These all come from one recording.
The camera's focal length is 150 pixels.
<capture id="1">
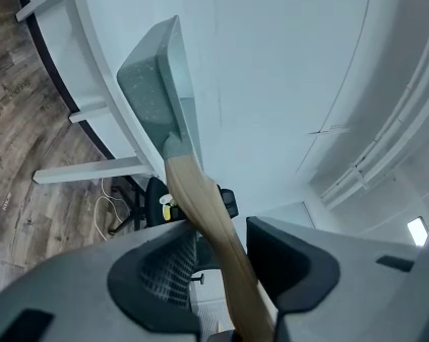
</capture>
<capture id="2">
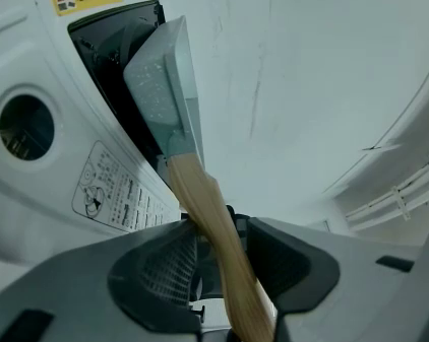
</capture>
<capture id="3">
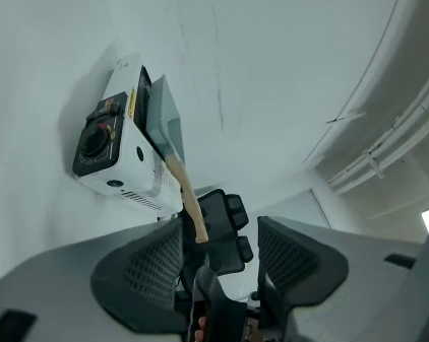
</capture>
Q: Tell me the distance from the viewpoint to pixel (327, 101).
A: around 88.5 cm
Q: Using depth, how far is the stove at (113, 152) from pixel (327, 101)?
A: around 128.7 cm
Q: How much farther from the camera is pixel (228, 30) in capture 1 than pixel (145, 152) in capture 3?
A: 36.8 cm
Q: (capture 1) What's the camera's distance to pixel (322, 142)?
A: around 163.4 cm
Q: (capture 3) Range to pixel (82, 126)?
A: around 19.5 cm
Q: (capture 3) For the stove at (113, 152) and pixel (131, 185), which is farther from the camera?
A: pixel (131, 185)
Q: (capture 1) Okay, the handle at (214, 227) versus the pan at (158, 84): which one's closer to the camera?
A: the pan
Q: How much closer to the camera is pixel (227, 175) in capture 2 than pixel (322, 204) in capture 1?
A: 139.5 cm
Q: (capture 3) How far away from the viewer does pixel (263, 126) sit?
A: around 95.8 cm
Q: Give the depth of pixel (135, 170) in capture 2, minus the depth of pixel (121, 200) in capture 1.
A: -129.3 cm
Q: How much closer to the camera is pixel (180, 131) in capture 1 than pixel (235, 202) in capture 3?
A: 151.5 cm
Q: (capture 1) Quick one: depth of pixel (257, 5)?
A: around 50.1 cm
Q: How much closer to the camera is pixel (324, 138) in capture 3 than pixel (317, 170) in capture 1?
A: 78.0 cm
